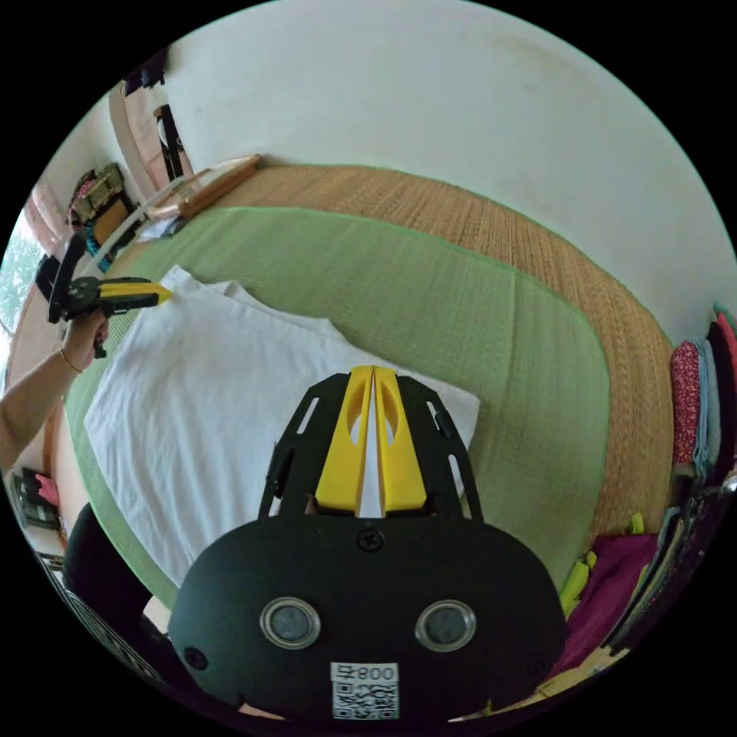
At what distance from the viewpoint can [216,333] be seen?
278 millimetres

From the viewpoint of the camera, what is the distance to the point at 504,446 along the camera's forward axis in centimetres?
23.1

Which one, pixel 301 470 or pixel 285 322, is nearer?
pixel 301 470

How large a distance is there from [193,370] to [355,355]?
24.7cm

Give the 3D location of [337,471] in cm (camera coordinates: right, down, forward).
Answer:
(-1.1, 3.3, 6.7)

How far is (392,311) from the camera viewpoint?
29.9cm

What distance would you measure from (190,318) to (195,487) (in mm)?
270

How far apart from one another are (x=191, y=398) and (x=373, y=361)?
262 mm

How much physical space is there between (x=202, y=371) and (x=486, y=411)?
39.4cm

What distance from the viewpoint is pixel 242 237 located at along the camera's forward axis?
0.382m

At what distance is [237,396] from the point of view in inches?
9.70

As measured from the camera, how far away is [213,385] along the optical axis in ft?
0.818

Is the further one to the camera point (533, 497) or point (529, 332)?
point (529, 332)

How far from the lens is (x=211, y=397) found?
24.4 centimetres

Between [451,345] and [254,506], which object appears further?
[451,345]

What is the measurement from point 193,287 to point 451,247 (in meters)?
0.508

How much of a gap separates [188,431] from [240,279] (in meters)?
0.272

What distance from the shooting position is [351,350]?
26.7cm

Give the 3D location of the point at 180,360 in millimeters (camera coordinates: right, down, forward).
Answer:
(-303, -20, 262)

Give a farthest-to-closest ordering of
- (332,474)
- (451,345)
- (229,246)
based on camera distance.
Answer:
(229,246), (451,345), (332,474)

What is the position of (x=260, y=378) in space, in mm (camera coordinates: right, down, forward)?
(-142, 7, 255)

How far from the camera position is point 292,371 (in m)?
0.257

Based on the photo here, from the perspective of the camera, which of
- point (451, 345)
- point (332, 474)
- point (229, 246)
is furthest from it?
point (229, 246)
